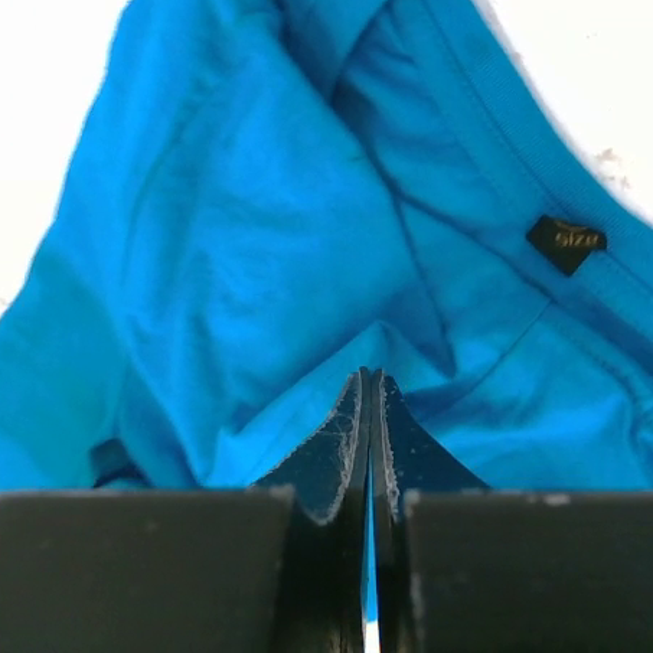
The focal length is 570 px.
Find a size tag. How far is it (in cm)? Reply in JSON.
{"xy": [565, 242], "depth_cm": 15.1}
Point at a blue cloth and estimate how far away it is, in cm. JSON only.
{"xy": [316, 169], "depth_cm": 17.4}
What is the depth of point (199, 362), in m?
0.230
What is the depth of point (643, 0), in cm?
13.1
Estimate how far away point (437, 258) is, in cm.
17.3
